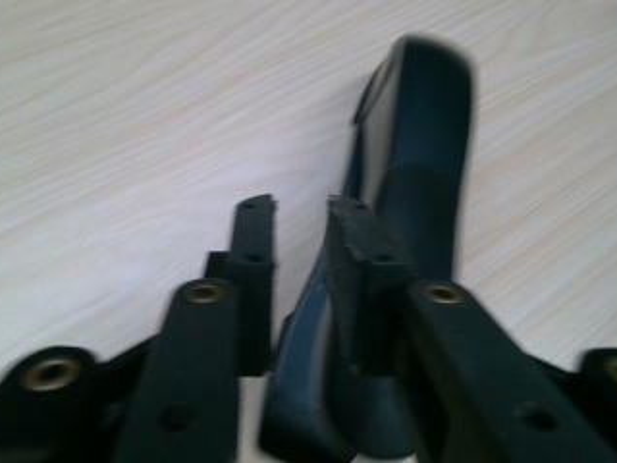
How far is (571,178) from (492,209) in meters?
0.064

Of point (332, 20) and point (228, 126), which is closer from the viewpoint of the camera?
point (228, 126)

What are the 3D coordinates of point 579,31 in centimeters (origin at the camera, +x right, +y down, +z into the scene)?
(21.2, -15.7, 34.7)

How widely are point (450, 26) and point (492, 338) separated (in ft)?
1.051

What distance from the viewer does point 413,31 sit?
0.316 metres

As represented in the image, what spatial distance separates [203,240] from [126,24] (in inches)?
6.66

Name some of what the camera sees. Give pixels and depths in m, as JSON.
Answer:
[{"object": "stapler", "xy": [427, 145], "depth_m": 0.184}]

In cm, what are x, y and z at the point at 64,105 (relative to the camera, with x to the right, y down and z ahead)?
(-14.7, -7.6, 23.7)

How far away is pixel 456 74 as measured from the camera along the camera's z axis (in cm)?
19.9

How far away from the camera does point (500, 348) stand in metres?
0.064

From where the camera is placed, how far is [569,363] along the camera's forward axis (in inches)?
8.92

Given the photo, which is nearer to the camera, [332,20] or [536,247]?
[536,247]

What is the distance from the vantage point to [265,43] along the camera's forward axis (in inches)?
11.25

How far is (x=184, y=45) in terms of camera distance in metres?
0.273

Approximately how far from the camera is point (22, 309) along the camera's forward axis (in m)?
0.188

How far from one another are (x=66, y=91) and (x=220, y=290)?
0.233 metres

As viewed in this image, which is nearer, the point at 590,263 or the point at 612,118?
the point at 590,263

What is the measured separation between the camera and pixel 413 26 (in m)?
0.318
